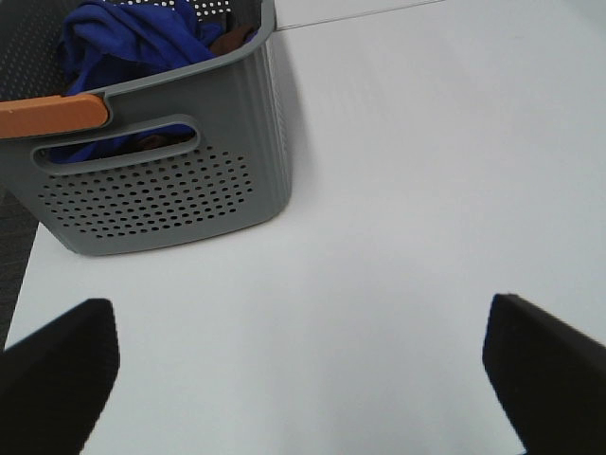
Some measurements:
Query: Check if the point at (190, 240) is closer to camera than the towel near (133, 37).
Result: Yes.
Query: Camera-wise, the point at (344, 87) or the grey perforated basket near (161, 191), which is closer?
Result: The grey perforated basket near (161, 191), by the look of it.
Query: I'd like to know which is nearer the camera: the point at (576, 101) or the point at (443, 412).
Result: Looks like the point at (443, 412).
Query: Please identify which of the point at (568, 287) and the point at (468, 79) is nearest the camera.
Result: The point at (568, 287) is closer to the camera.
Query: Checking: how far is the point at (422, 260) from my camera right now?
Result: Depth: 42.0 cm.
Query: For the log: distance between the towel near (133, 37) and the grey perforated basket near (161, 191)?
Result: Roughly 23.3 cm in a straight line.
